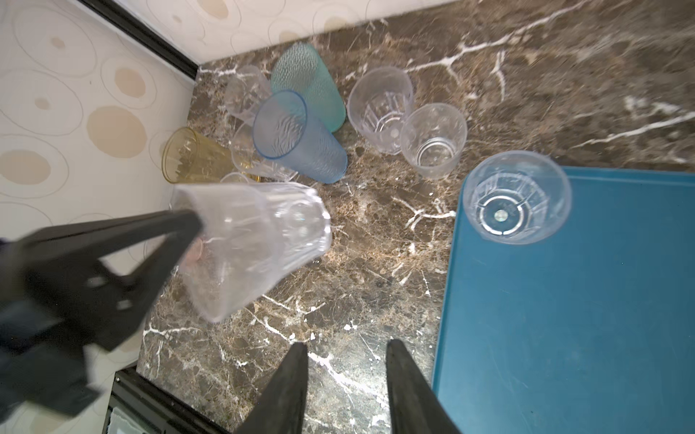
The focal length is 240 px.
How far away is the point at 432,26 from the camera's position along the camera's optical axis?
1.261 feet

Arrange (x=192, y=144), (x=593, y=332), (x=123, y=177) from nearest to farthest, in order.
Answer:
(x=593, y=332), (x=192, y=144), (x=123, y=177)

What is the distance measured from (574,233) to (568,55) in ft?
0.689

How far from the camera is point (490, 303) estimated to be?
29.5cm

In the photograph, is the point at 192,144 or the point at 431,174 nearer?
the point at 431,174

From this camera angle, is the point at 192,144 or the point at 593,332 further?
the point at 192,144

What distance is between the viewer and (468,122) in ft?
1.124

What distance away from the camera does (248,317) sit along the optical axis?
446mm

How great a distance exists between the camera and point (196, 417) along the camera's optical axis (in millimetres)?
462

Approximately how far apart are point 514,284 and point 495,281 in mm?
20

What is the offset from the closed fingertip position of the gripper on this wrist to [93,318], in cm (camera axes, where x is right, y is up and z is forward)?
(-14.2, -0.3, 4.0)

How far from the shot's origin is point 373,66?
0.418m

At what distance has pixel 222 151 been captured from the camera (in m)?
0.406

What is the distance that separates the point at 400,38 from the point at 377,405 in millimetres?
525

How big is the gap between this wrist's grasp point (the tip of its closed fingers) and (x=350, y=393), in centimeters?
31.9

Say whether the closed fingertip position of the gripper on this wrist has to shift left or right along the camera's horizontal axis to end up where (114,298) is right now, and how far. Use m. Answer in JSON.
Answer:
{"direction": "left", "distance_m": 0.138}

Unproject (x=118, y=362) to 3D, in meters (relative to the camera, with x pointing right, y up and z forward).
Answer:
(-0.540, -0.324, 0.575)

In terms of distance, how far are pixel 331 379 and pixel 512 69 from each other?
0.484 meters

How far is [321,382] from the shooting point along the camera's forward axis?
14.65 inches

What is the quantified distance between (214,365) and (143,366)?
222 mm

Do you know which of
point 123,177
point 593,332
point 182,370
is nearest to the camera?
point 593,332

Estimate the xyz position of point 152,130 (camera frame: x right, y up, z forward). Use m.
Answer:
(-0.481, 0.199, 0.605)

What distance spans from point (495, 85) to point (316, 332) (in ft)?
1.401

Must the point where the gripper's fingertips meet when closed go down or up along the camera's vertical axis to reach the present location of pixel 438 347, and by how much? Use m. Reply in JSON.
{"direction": "down", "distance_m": 0.105}

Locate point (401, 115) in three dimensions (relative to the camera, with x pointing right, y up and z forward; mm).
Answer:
(86, 144, 376)

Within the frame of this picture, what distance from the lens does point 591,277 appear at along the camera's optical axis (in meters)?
0.262
